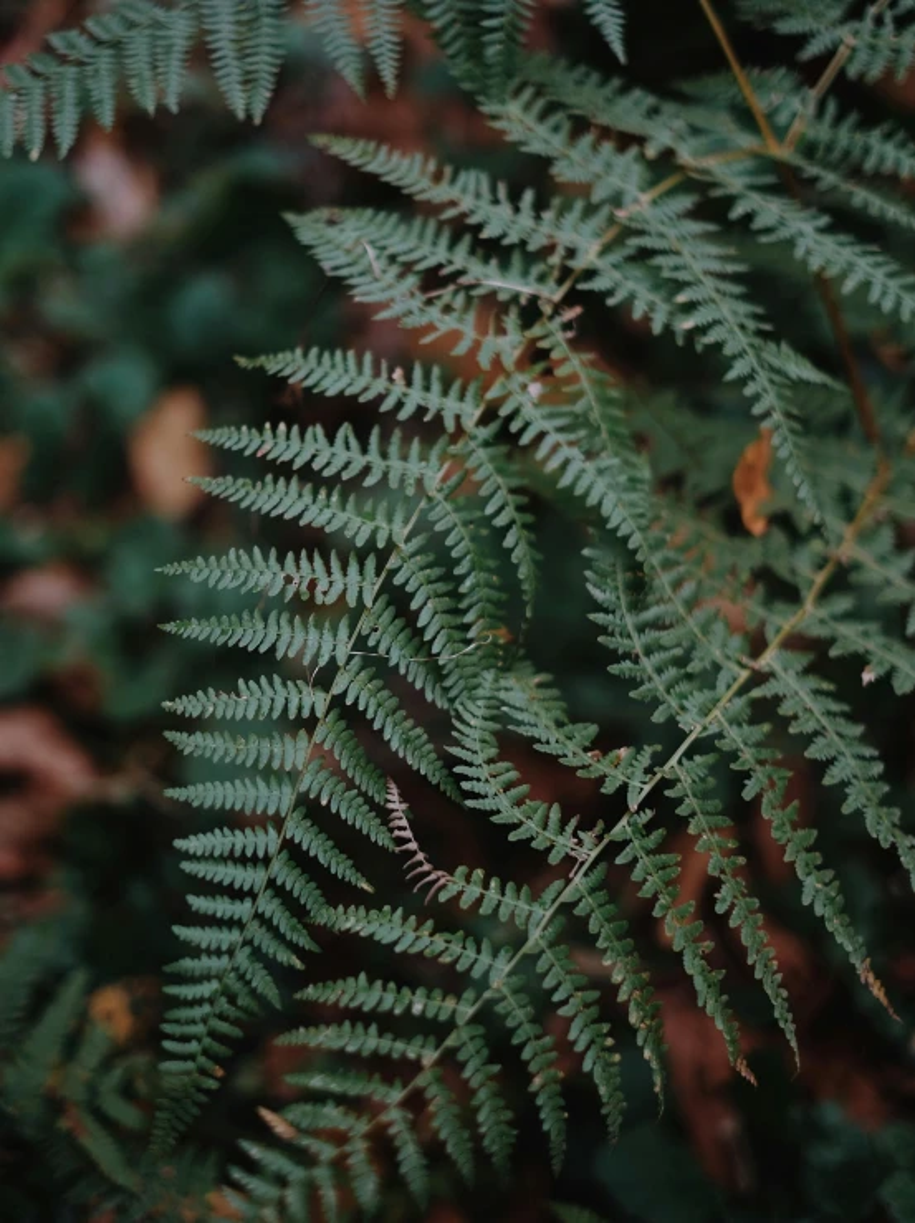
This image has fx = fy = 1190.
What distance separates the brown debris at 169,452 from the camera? 606mm.
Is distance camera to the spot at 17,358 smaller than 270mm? No.
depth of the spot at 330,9 331mm.
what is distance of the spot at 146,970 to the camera 446mm.
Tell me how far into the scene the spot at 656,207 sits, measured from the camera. 342mm.
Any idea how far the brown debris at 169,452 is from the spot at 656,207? 335mm.
